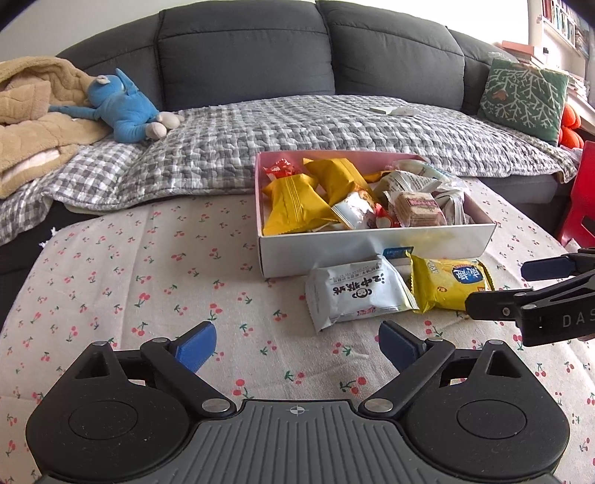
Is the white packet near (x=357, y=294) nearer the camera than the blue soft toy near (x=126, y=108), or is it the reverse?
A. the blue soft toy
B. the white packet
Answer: B.
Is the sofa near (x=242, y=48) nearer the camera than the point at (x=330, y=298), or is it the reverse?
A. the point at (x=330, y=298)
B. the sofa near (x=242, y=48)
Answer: A.
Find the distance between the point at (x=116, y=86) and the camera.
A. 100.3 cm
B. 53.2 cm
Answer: B.
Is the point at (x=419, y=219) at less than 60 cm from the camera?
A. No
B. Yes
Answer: B.
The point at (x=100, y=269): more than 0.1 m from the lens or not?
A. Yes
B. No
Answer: A.
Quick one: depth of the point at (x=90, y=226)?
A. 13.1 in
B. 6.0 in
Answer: A.
